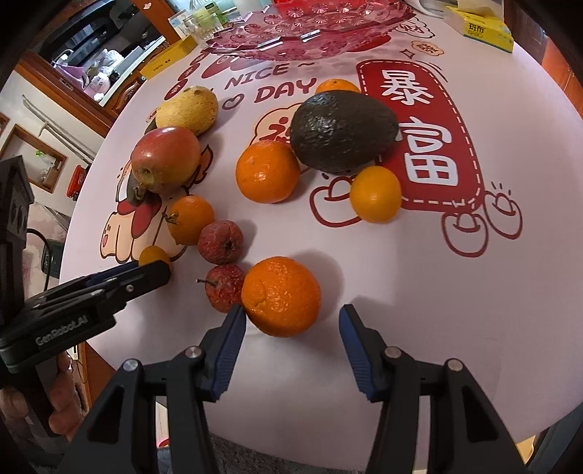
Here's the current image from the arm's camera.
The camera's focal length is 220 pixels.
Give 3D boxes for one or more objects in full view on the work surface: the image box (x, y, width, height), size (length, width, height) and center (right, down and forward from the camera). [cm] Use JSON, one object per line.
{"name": "dark green avocado", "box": [290, 90, 109, 84], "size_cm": [6.9, 4.7, 5.0], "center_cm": [3.7, -6.3, 13.4]}
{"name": "orange fruit", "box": [349, 166, 53, 57], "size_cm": [3.2, 3.0, 2.8], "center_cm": [5.1, -2.3, 12.9]}
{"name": "orange fruit", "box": [235, 140, 65, 63], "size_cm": [4.0, 3.7, 3.6], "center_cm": [-1.3, -4.0, 15.0]}
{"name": "small red fruit", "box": [197, 220, 46, 45], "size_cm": [2.8, 2.6, 2.6], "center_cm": [-4.6, 0.6, 15.1]}

